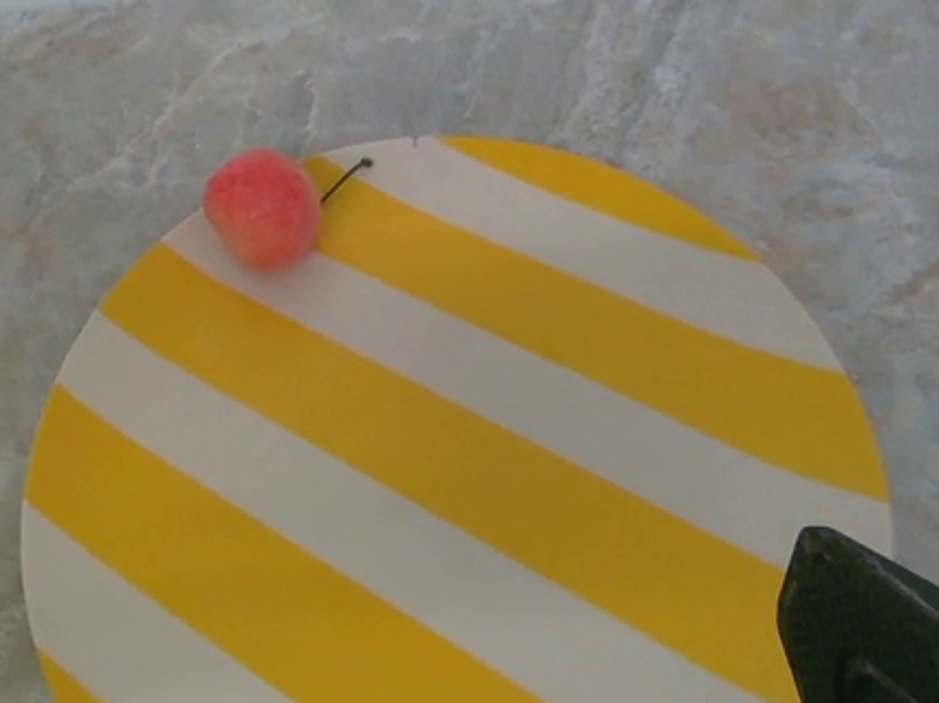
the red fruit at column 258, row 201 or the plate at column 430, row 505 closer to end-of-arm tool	plate
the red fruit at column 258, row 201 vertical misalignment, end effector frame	down: 0.034 m
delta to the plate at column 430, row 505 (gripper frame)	right: 0.022 m, down: 0.104 m and forward: 0.129 m
